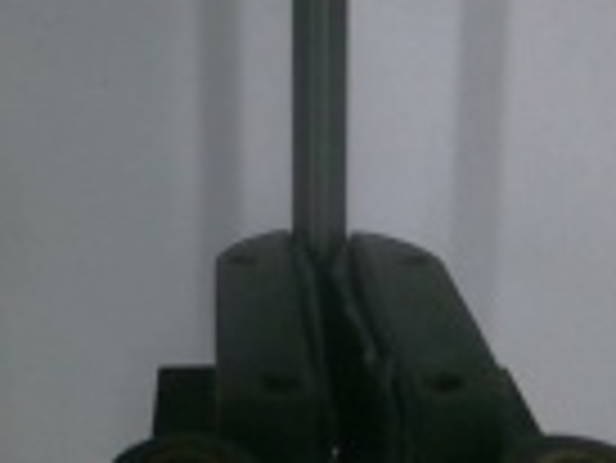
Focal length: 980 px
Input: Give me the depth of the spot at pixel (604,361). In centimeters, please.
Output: 14.9 centimeters.
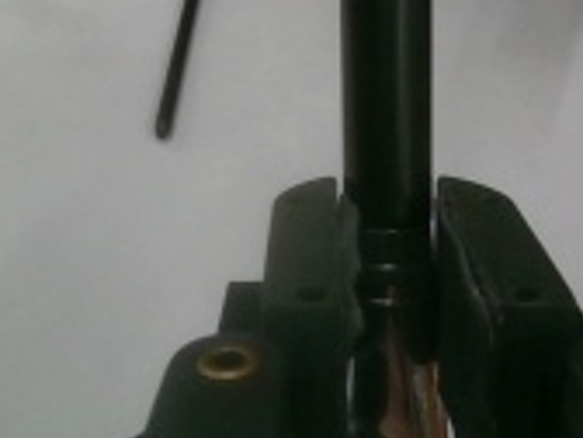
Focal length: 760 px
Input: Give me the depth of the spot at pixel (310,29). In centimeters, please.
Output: 30.3 centimeters.
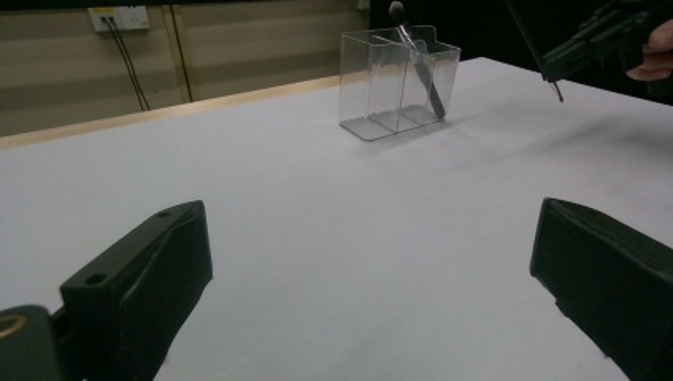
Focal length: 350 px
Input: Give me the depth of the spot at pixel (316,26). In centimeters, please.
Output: 161.5 centimeters.
